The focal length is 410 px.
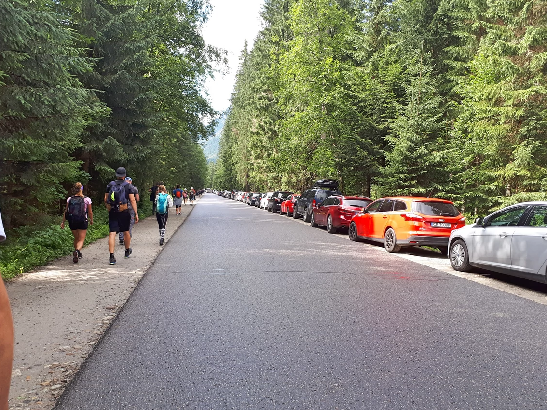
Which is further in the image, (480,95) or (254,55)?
(254,55)

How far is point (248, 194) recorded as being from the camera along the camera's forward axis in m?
56.5

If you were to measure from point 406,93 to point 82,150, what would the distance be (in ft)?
47.4

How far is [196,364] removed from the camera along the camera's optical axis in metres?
3.56

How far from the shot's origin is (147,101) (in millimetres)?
16748

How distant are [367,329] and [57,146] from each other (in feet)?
24.9

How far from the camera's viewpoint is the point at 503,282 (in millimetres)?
7938

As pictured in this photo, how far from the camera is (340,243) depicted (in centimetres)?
1343

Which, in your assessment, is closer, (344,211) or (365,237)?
(365,237)

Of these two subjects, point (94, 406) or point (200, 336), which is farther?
point (200, 336)

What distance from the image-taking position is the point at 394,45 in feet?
80.6

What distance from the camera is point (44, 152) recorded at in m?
8.21

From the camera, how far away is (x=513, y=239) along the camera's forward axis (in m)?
7.32

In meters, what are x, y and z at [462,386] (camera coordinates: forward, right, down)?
(3.25, 1.49, 1.44)

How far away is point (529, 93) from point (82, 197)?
15964mm

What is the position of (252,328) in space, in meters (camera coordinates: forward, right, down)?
(4.59, -0.23, 1.39)

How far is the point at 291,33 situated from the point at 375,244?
29.7m

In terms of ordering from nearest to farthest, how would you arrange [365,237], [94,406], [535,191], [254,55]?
1. [94,406]
2. [365,237]
3. [535,191]
4. [254,55]

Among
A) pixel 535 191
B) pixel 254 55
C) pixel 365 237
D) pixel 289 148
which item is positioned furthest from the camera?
pixel 254 55

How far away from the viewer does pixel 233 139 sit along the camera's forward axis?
72572 millimetres

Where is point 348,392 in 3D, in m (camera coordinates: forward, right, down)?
(3.09, 0.57, 1.42)

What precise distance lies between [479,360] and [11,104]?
8.12 metres

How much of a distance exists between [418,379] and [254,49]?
155 ft
